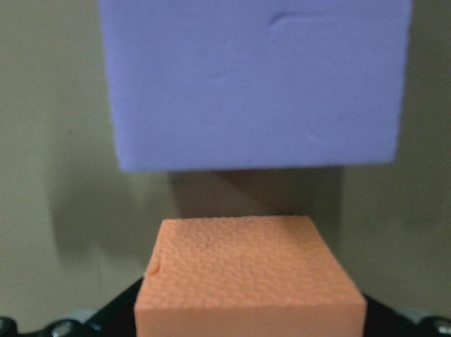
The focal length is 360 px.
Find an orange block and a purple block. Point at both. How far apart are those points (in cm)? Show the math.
Orange block: pixel (243, 294), depth: about 9.5 cm
Purple block: pixel (223, 84), depth: about 7.5 cm
Offset in the image plane: about 5.0 cm
Depth offset = 9.5 - 7.5 = 2.0 cm
Straight-line distance = sqrt(offset in the image plane^2 + depth offset^2) = sqrt(5.0^2 + 2.0^2) = 5.4 cm
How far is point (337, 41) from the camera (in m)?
0.072
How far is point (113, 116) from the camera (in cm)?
7.9
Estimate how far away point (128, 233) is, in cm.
15.0
